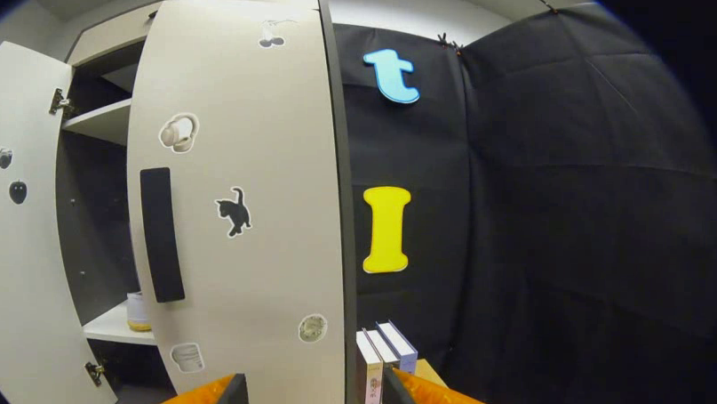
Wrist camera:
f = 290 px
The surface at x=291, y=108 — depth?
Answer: 34.4 centimetres.
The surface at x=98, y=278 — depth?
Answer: 37.5 centimetres.
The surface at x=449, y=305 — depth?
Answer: 93.5 centimetres.
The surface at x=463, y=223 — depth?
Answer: 95.7 centimetres.
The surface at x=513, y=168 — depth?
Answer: 79.4 centimetres.
